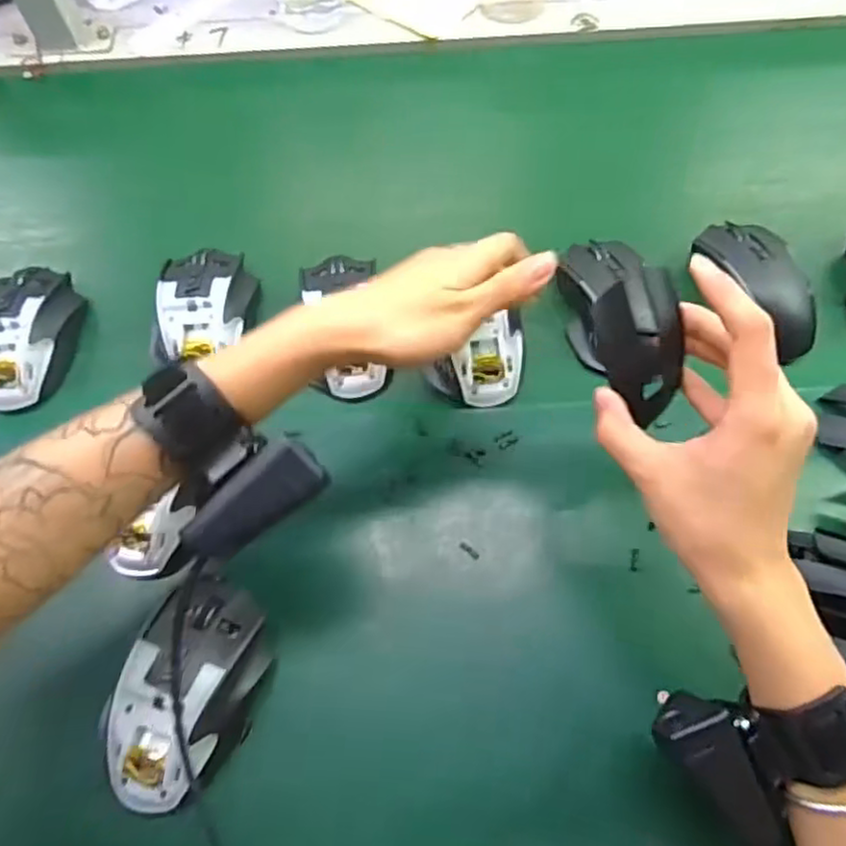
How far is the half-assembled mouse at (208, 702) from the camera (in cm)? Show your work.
Edge pixels: (235, 587), (132, 813)
Physical size ≈ 13.8 cm
Apparent size = √((235 - 132)² + (813 - 587)²) = 248 px
Focal length ≈ 670 px
Depth = focal length · physical size / apparent size = 670 · 13.8 / 248 = 37.3 cm
